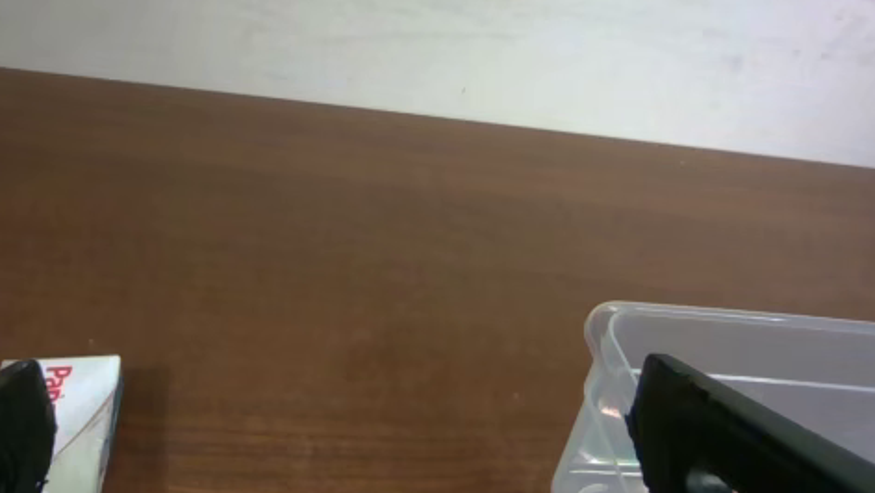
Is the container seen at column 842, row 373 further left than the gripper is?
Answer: nope
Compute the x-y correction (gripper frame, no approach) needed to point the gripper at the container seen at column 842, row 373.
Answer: right: 213 mm, down: 117 mm
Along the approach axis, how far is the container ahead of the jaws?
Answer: 123 mm
